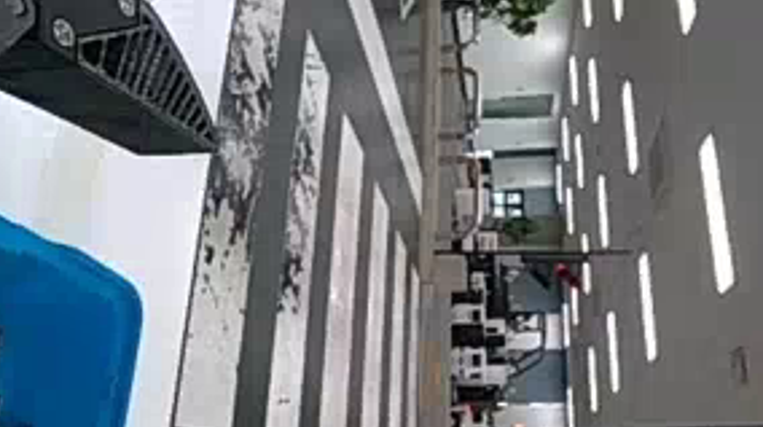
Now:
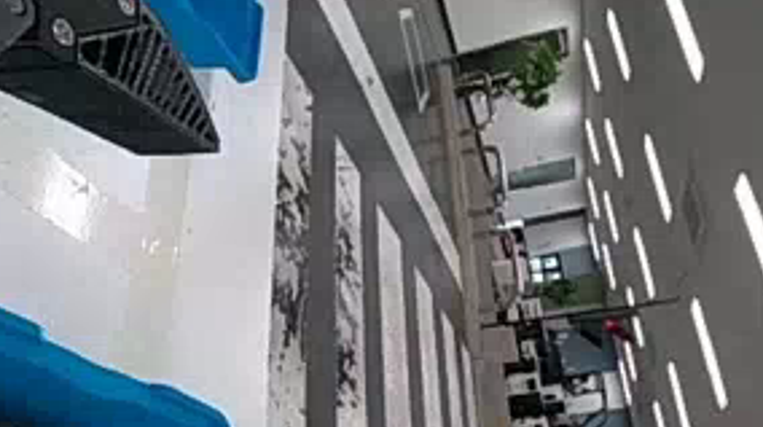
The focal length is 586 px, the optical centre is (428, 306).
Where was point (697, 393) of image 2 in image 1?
[630, 344]
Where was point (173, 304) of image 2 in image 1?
[96, 173]
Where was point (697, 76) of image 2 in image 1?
[685, 28]
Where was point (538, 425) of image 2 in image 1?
[476, 355]
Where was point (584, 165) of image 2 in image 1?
[561, 103]
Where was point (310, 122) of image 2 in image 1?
[281, 10]
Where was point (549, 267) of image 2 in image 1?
[511, 203]
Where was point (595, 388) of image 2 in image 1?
[536, 327]
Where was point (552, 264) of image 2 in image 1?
[514, 200]
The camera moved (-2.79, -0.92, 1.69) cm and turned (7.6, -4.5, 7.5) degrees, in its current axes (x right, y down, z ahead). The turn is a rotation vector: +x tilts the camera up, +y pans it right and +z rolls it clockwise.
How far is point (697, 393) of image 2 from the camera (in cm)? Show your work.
Match in image 1: (630, 344)
Lens distortion: small
Corrected for the turn = (630, 344) rotated by (-7.6, 4.5, -7.5) degrees = (695, 394)
Shift in x = 695 − 697 = -2 px, too small to triangulate
Estimated depth ≈ 748.4 cm
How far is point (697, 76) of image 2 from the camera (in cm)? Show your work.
Match in image 1: (685, 28)
Lens distortion: small
Corrected for the turn = (685, 28) rotated by (-7.6, 4.5, -7.5) degrees = (692, 77)
Shift in x = 692 − 697 = -5 px, too small to triangulate
Estimated depth ≈ 529.4 cm
